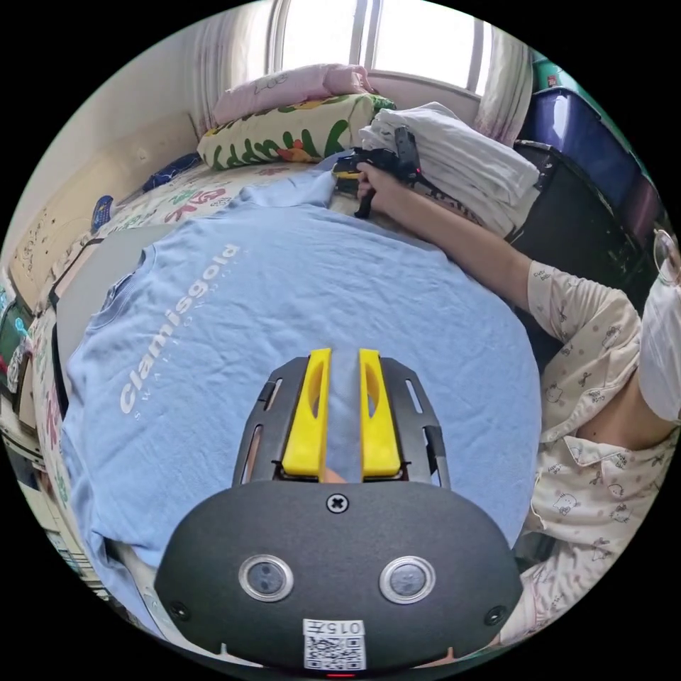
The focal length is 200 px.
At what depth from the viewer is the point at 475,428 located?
168mm

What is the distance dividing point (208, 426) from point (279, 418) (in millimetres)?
134

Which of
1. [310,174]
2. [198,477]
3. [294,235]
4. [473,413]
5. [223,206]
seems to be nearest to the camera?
[198,477]

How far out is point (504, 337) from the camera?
227mm

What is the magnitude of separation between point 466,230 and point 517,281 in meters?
0.129

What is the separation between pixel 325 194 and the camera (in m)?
0.362

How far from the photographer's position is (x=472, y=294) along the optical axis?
10.30 inches

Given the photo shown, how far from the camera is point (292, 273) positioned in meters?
0.249

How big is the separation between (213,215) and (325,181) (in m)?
0.277

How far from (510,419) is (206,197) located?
86.4cm

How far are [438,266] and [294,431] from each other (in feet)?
1.036

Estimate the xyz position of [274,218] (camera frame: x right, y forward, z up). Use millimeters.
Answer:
(-132, 318, 246)

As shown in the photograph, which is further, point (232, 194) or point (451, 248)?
point (232, 194)

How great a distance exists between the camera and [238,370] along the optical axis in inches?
7.27

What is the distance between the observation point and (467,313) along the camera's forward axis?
238mm

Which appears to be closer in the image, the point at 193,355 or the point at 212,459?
the point at 212,459

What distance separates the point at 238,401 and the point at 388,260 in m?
0.264

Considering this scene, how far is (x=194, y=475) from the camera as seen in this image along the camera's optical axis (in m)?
0.130

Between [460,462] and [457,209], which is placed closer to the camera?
[460,462]

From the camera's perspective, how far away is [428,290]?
251mm

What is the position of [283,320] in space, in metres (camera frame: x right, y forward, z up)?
(-0.067, 0.215, 0.031)

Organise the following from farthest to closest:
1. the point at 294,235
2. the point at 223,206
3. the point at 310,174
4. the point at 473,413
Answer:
1. the point at 310,174
2. the point at 223,206
3. the point at 294,235
4. the point at 473,413

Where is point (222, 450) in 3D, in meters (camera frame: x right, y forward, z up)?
(-0.109, 0.146, -0.091)
